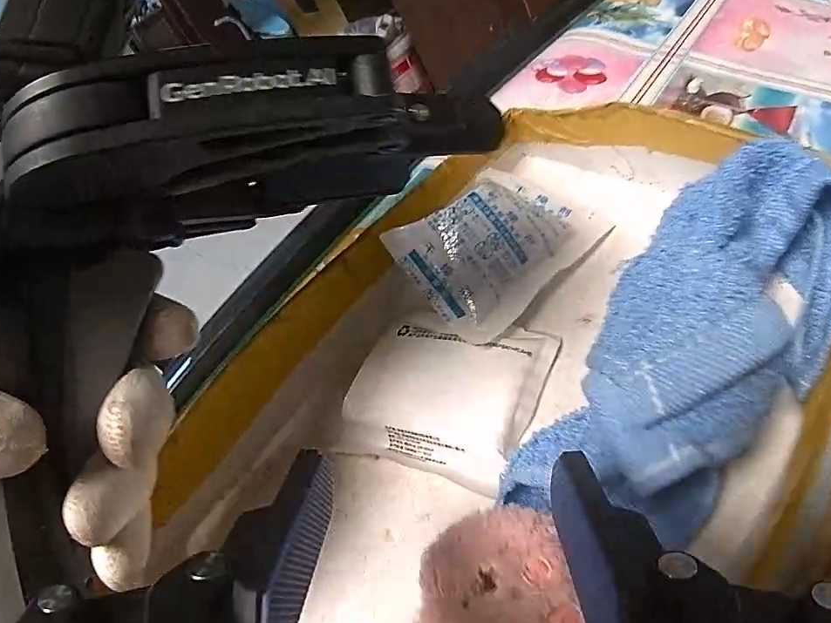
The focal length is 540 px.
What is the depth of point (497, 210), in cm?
21.1
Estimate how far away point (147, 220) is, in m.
0.107
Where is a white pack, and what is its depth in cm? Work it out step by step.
Position in the image: (479, 258)
Edge pixels: (458, 199), (543, 288)
Size in pixels = sqrt((543 - 458)^2 + (288 - 199)^2) = 123 px
Real size: about 4.9 cm
Depth = focal length * real size / size in pixels = 540 * 4.9 / 123 = 21.5 cm
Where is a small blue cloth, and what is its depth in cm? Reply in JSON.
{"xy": [735, 301], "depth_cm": 12.9}
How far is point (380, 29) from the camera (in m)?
1.595
